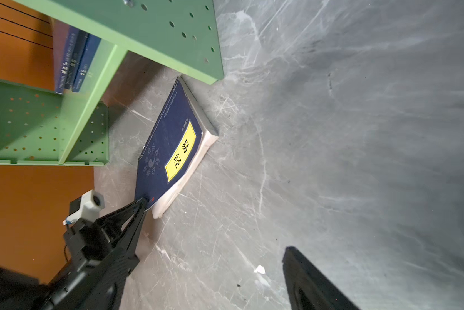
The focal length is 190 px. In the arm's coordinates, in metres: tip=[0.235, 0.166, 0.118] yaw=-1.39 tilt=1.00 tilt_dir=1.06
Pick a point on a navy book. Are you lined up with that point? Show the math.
Navy book: at (79, 47)
Going straight down, the gripper lands at: (295, 219)
Error right in the image ≈ -0.166 m
Error up in the image ≈ 0.170 m
Image right, in the arm's axes = (cos(yaw), sin(yaw)) = (cos(-1.39), sin(-1.39)) = (0.180, -0.984)
Image up, in the arm's axes = (-sin(yaw), cos(yaw)) = (0.984, 0.180)
Move = error right * image right + error up * image up = -0.166 * (0.180, -0.984) + 0.170 * (0.984, 0.180) = (0.137, 0.194) m
Target = tip + move = (0.235, 0.166) + (0.137, 0.194) = (0.372, 0.360) m
Length of the move = sqrt(0.137^2 + 0.194^2) = 0.237 m
Lined up (within 0.02 m)? 0.237 >= 0.02, so no
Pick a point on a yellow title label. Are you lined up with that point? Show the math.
Yellow title label: at (181, 152)
Going straight down, the gripper lands at: (295, 219)
Error right in the image ≈ -0.150 m
Error up in the image ≈ 0.063 m
Image right, in the arm's axes = (cos(yaw), sin(yaw)) = (cos(-1.39), sin(-1.39)) = (0.180, -0.984)
Image up, in the arm's axes = (-sin(yaw), cos(yaw)) = (0.984, 0.180)
Move = error right * image right + error up * image up = -0.150 * (0.180, -0.984) + 0.063 * (0.984, 0.180) = (0.035, 0.159) m
Target = tip + move = (0.235, 0.166) + (0.035, 0.159) = (0.270, 0.325) m
Length of the move = sqrt(0.035^2 + 0.159^2) = 0.163 m
Lined up (within 0.02 m)? 0.163 >= 0.02, so no
